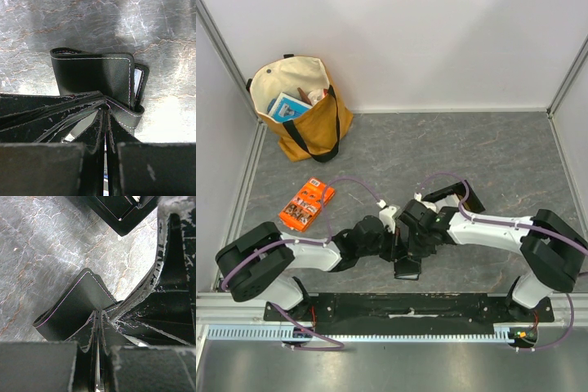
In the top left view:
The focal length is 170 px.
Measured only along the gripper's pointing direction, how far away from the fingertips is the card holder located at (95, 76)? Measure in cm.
1.5 centimeters
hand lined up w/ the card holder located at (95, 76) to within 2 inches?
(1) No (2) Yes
2
